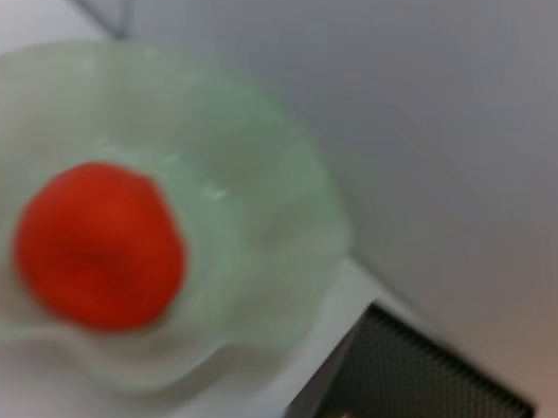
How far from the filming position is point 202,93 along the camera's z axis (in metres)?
0.378

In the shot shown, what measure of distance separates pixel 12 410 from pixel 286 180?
0.181 metres

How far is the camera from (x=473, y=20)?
28.1 centimetres

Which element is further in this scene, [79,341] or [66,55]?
[66,55]

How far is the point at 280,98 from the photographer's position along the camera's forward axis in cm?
38.1

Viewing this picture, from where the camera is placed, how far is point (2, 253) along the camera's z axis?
327 millimetres

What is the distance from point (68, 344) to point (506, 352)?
0.235m

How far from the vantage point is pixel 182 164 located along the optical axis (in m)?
0.393

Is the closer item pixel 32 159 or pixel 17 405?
pixel 17 405

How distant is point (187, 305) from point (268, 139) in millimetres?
105

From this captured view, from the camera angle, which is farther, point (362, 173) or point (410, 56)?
point (362, 173)

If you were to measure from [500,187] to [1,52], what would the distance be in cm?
32.6

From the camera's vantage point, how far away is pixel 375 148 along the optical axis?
13.81 inches

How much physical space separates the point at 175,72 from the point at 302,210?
111 millimetres

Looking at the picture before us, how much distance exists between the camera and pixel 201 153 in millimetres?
389

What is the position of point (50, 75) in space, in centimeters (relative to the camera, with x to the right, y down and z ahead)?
(-12.7, -7.4, 35.7)

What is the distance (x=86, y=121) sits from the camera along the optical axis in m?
0.377

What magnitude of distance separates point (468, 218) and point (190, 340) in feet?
0.510

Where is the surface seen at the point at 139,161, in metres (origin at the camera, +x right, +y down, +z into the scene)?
(-0.086, -0.029, 0.391)

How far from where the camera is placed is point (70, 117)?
0.371 m

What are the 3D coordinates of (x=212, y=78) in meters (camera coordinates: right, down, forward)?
(-0.040, -0.078, 0.382)
